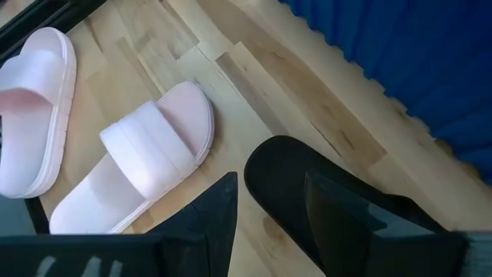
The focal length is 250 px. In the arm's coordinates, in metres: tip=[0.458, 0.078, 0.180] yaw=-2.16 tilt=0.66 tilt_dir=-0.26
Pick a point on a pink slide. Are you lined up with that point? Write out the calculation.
Pink slide: at (38, 72)
Going straight down, the gripper lands at: (299, 195)
Error right in the image ≈ -0.331 m
Error up in the image ≈ 0.159 m
Image right, in the arm's axes = (cos(yaw), sin(yaw)) = (cos(-2.16), sin(-2.16)) = (-0.556, -0.831)
Image up, in the arm's axes = (-sin(yaw), cos(yaw)) = (0.831, -0.556)
Move = error right · image right + error up · image up = -0.331 · (-0.556, -0.831) + 0.159 · (0.831, -0.556) = (0.316, 0.187) m
Goal = tip + move = (0.458, 0.078) + (0.316, 0.187) = (0.774, 0.265) m
Distance to move = √(0.316² + 0.187²) = 0.367 m
Lined up (within 0.02 m)? 0.367 ≥ 0.02, so no
